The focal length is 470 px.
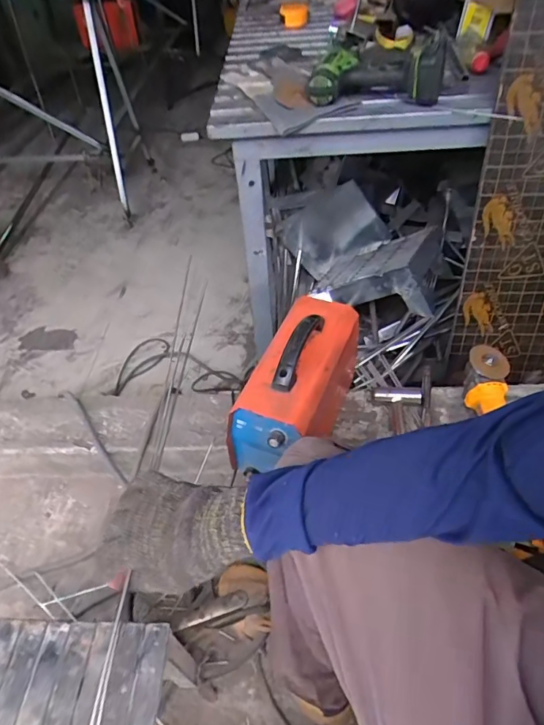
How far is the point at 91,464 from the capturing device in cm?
101.0

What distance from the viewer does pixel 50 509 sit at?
101.2 centimetres

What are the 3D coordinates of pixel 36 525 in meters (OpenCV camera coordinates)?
(-0.490, 0.339, 0.989)

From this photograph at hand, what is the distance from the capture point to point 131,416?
103.8cm

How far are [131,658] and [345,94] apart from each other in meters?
0.900

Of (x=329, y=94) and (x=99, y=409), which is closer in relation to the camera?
(x=329, y=94)

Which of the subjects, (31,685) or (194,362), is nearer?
(31,685)

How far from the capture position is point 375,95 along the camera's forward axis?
33.91 inches

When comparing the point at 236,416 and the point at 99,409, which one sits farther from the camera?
the point at 99,409

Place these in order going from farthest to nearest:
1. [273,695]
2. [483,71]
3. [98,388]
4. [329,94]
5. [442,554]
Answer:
[98,388]
[483,71]
[329,94]
[273,695]
[442,554]

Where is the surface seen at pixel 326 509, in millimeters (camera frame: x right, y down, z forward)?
(45, 122, 394)

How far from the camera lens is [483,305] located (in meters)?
1.019

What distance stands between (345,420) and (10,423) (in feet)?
2.389

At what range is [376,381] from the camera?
3.729 feet

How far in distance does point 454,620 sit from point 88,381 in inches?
57.43

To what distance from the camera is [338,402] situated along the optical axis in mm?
1033

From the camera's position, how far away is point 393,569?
0.433m

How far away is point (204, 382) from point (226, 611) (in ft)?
3.350

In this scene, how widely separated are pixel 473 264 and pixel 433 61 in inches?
14.97

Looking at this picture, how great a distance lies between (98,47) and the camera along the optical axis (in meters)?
2.040

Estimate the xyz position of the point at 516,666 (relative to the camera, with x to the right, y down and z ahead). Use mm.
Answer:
(198, 247, 384)

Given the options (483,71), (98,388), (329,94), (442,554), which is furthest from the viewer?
(98,388)

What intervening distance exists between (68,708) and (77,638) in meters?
0.057
